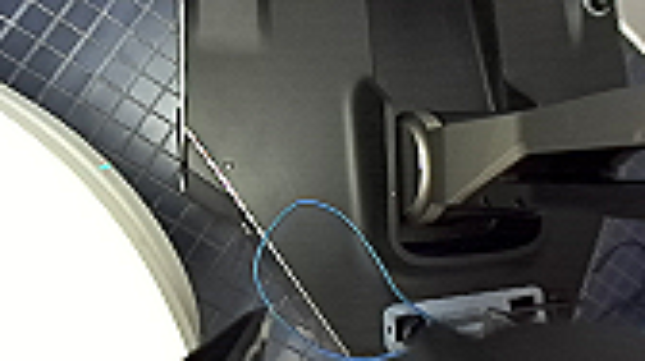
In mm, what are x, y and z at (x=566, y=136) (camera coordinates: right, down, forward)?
(161, -35, 220)

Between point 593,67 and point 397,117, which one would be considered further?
point 593,67

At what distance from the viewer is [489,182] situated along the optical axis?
0.285 m

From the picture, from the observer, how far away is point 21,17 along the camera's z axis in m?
0.456

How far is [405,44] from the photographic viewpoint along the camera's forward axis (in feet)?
1.570

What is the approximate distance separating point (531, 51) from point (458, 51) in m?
0.098

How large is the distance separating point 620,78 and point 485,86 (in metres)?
0.208

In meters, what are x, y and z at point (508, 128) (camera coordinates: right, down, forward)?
(0.144, -0.046, 0.256)

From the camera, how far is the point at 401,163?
37.3 cm

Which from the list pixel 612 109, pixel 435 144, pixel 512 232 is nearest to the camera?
pixel 612 109

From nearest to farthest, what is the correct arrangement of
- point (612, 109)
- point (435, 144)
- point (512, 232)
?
1. point (612, 109)
2. point (435, 144)
3. point (512, 232)

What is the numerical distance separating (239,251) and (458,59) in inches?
19.03

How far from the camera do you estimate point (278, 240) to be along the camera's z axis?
0.377 meters

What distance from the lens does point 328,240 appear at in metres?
0.387

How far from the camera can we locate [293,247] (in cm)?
37.9

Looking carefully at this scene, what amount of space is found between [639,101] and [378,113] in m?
0.231

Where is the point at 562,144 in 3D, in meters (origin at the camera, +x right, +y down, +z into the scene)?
(0.161, -0.030, 0.223)

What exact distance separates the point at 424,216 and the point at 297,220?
13.5 cm

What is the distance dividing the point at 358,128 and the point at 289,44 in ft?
0.431

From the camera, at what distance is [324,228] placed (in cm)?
38.7

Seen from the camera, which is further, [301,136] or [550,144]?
[301,136]

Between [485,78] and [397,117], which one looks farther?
[485,78]

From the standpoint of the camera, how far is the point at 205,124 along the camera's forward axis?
373 mm
